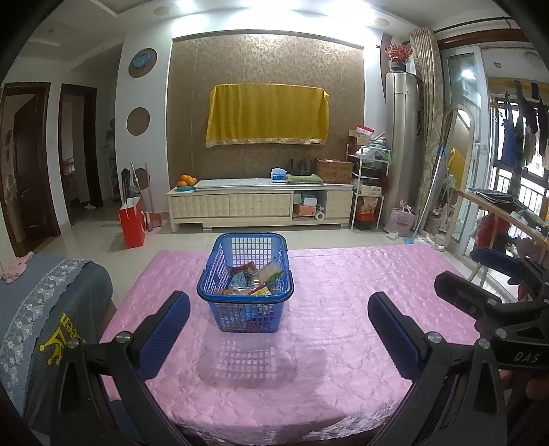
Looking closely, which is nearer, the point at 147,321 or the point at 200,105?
the point at 147,321

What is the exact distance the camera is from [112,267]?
1222mm

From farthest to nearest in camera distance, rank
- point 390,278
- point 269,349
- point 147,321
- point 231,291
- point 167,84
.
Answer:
point 167,84 → point 390,278 → point 231,291 → point 269,349 → point 147,321

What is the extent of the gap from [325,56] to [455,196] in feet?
7.877

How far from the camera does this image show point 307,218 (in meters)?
1.938

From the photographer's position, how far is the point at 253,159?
197.8 centimetres

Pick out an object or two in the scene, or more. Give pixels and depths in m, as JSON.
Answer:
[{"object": "red paper bag", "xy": [132, 223], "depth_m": 1.426}, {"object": "cream TV cabinet", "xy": [261, 206], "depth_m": 1.829}, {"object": "blue plastic basket", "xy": [245, 302], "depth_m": 0.336}, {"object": "pink quilted table", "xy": [343, 309], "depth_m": 0.478}]

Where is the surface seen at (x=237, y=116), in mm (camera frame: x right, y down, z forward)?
(-370, -1048, 1705)

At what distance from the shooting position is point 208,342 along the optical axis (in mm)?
376

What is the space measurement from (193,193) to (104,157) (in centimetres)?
223.9

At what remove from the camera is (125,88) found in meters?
1.391

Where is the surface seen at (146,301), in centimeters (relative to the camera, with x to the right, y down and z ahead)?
(-34.9, 18.9, 45.9)

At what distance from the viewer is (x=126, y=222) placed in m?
1.387

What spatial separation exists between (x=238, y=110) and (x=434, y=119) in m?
1.919

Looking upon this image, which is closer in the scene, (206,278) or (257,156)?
(206,278)

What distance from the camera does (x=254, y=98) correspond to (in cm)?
165.5

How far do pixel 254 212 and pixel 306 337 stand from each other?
4.975 feet

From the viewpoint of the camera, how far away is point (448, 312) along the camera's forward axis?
416mm
